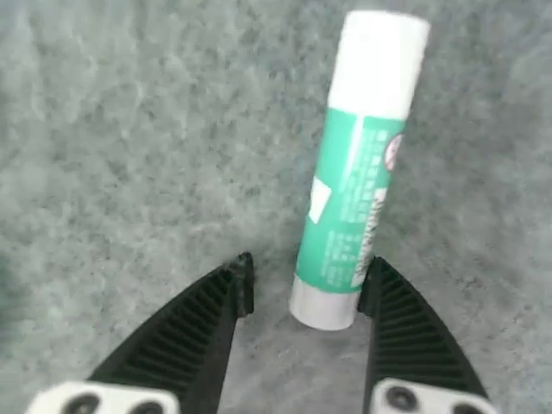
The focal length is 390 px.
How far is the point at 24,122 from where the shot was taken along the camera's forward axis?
0.100m

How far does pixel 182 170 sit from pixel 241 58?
0.114ft

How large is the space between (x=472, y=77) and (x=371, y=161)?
4.6 centimetres

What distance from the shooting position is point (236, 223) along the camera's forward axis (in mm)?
119

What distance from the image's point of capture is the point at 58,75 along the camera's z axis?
0.098m

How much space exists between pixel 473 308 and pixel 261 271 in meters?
0.081

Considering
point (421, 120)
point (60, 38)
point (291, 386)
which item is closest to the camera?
point (60, 38)

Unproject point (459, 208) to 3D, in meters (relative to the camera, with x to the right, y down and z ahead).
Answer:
(0.058, 0.000, 0.129)

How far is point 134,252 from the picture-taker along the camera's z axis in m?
0.116

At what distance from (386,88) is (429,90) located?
0.029 m

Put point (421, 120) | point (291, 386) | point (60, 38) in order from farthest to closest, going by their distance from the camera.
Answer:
point (291, 386) > point (421, 120) > point (60, 38)

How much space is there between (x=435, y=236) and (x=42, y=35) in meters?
0.127

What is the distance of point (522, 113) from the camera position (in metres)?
0.123

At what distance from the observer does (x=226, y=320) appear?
0.349 ft

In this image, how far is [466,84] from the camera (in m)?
0.117

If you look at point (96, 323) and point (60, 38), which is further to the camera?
point (96, 323)

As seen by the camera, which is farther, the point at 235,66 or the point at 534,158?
the point at 534,158

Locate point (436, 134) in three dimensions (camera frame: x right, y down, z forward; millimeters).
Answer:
(47, -23, 121)

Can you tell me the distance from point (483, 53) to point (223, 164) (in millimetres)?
83

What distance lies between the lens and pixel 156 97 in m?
0.104

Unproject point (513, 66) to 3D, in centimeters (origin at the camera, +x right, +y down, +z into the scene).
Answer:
(7.0, -4.3, 11.8)

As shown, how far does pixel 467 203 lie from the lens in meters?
0.129

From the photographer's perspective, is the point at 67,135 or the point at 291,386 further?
the point at 291,386
